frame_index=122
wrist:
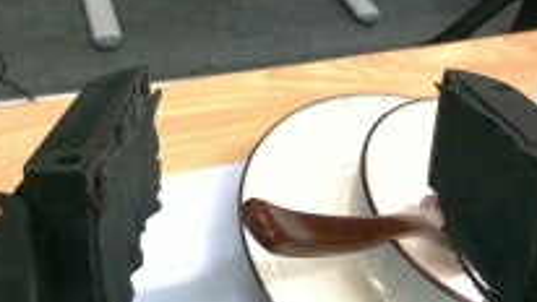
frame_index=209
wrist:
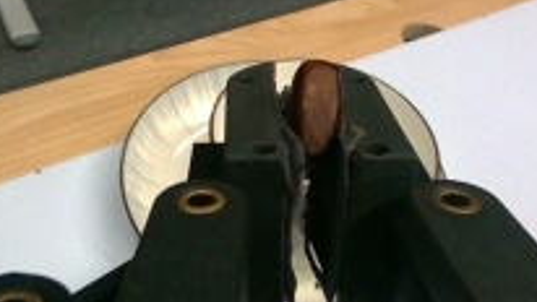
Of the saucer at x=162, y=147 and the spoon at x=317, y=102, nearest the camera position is the spoon.
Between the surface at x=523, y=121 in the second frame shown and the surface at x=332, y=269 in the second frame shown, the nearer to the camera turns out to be the surface at x=332, y=269 in the second frame shown.
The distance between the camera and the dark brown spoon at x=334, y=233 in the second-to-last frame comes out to seventeen centimetres.
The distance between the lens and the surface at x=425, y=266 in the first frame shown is twenty-one centimetres.
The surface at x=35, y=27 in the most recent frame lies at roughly one hundred thirty-four centimetres from the camera.
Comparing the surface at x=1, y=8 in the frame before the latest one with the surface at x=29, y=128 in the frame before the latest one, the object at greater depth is the surface at x=1, y=8 in the frame before the latest one.
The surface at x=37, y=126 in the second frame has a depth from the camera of thirty-eight centimetres.
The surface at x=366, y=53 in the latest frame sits forty-eight centimetres from the camera.
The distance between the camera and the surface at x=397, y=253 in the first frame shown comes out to twenty-one centimetres.
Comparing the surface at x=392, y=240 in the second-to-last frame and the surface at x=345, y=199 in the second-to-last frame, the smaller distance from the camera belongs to the surface at x=392, y=240 in the second-to-last frame.
